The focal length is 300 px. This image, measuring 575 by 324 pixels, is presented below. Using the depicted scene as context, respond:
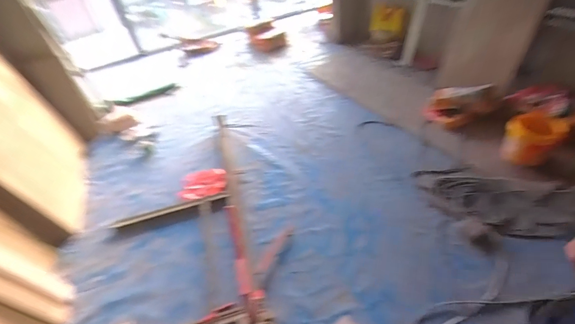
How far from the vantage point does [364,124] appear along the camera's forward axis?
6.943ft

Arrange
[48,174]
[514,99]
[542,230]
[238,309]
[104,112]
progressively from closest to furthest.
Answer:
[238,309]
[542,230]
[48,174]
[514,99]
[104,112]

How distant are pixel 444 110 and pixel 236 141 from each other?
144.2 cm

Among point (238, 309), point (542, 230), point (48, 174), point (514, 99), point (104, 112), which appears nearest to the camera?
point (238, 309)

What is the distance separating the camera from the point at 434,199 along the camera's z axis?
167.4 cm

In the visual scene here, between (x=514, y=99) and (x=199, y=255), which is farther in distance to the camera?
(x=514, y=99)

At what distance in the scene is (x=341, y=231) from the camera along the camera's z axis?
62.17 inches

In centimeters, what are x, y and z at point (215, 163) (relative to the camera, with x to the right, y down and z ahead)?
(-49.1, 0.7, 204.8)

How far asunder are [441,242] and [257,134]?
4.313 ft

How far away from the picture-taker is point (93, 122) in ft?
7.724

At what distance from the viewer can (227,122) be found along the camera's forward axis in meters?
2.182

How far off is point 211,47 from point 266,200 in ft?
5.510

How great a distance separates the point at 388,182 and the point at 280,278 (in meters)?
0.846

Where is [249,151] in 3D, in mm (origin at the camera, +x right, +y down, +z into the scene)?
(-259, -71, 2045)

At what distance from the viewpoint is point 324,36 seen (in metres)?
2.745

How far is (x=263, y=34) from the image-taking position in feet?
9.007

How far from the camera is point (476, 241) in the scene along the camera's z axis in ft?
4.700

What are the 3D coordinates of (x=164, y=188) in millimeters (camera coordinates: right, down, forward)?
(-802, 175, 1948)

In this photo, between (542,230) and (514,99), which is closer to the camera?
(542,230)

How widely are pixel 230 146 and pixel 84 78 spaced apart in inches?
50.80

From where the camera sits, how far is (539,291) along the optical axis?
1263 mm

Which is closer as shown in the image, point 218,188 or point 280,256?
point 280,256

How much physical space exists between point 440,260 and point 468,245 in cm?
16.9
